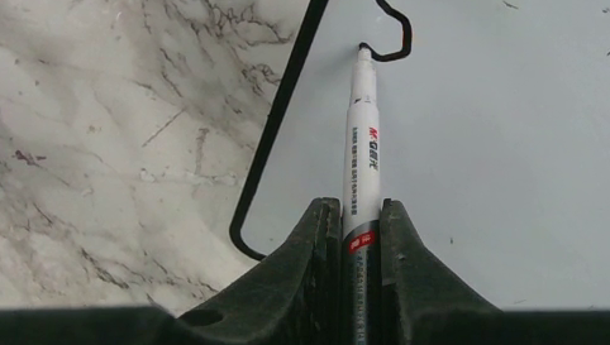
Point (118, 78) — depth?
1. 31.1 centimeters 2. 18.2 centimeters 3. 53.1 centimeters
1
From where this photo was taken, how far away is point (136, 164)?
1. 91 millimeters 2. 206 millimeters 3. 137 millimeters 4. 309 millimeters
4
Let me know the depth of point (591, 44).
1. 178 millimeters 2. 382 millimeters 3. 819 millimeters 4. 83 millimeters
1
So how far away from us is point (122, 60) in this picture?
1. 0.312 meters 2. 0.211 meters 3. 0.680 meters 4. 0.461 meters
1
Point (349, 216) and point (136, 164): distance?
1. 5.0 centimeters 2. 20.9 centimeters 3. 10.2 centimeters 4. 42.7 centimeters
2
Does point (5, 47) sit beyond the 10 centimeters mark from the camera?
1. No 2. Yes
2
